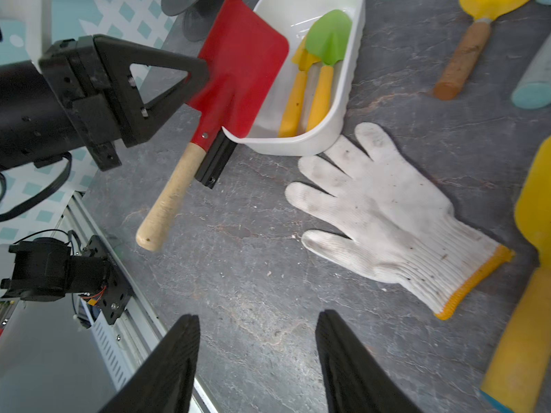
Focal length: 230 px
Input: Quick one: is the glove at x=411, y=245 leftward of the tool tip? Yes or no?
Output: no
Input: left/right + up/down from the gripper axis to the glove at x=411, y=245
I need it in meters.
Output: right by 0.148 meters and down by 0.050 meters
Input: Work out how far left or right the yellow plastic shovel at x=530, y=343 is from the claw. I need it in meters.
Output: right by 0.196 meters
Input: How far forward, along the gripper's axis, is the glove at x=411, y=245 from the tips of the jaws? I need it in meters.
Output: approximately 0.122 meters
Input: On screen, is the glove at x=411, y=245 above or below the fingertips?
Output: above
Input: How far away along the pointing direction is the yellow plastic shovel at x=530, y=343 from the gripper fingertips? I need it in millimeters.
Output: approximately 45 millimeters
